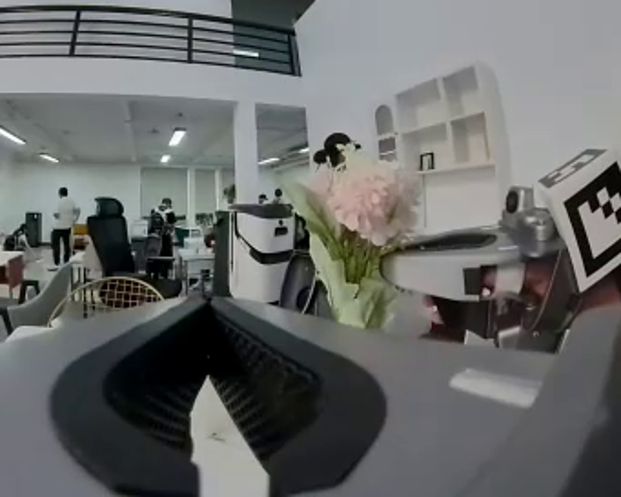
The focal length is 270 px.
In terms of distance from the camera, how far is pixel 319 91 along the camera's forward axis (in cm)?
322.7

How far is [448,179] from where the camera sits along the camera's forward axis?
2264mm

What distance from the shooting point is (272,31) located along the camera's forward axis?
323.3 cm

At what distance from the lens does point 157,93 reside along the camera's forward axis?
8.006 feet

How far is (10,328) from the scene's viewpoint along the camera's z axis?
2.561 ft

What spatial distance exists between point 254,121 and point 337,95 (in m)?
1.07

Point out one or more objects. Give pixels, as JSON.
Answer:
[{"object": "flowers", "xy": [361, 206]}]

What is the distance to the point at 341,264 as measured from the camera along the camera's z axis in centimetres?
25.2

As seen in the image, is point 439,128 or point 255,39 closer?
point 439,128

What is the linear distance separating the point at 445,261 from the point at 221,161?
246.30 inches

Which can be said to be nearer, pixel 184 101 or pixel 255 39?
pixel 184 101

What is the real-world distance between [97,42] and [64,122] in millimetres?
1813

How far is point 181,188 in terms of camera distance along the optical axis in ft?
19.87

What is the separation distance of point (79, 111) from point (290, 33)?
138.65 inches

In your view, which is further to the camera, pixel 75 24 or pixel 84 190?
pixel 84 190

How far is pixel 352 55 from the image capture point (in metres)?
2.69

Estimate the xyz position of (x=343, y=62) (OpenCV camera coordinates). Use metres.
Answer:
(0.516, -2.051, 2.811)

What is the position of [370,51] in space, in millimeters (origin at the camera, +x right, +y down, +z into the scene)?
(769, -1939, 2509)
